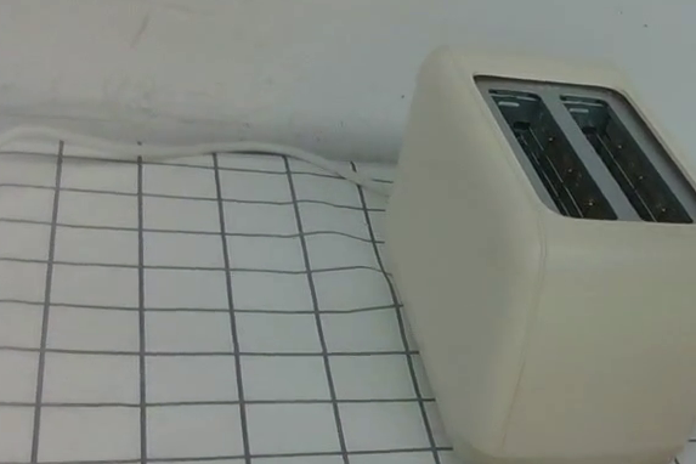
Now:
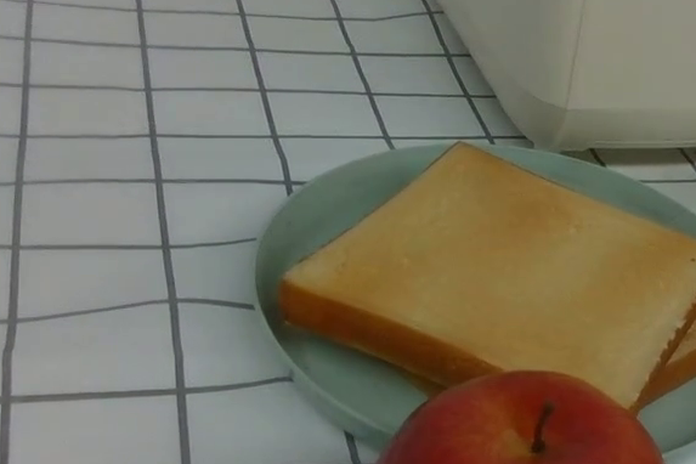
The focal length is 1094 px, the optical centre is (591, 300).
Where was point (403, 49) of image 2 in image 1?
[369, 346]
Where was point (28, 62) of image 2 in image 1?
[41, 377]
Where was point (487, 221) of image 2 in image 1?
out of view
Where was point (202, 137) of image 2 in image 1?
[185, 461]
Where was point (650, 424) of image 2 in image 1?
out of view
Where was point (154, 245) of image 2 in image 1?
out of view
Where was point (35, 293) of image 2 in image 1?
out of view
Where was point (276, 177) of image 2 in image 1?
out of view
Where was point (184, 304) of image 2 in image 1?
out of view
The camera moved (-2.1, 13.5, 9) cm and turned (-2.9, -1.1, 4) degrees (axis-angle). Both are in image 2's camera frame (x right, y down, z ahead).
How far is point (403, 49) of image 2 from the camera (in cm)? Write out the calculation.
Match in image 1: (369, 346)
Lens distortion: small
Without the rotation = (369, 346) rotated by (2.9, 1.1, -4) degrees = (393, 305)
Shift in y = 305 − 49 = 256 px
Pixels from centre = 305 − 300 = 5 px
Depth = (focal length × move down − pixels from centre × move ahead) / shift = (1094 × 13.5 − 5 × 9) / 256 = (14769 − 45) / 256 = 14724 / 256 = 57.5 cm
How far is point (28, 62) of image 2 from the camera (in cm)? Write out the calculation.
Match in image 1: (41, 377)
Lens distortion: small
Without the rotation = (41, 377) rotated by (2.9, 1.1, -4) degrees = (73, 358)
Shift in y = 358 − 62 = 296 px
Pixels from centre = 358 − 300 = 58 px
Depth = (focal length × move down − pixels from centre × move ahead) / shift = (1094 × 13.5 − 58 × 9) / 296 = (14769 − 522) / 296 = 14247 / 296 = 48.1 cm
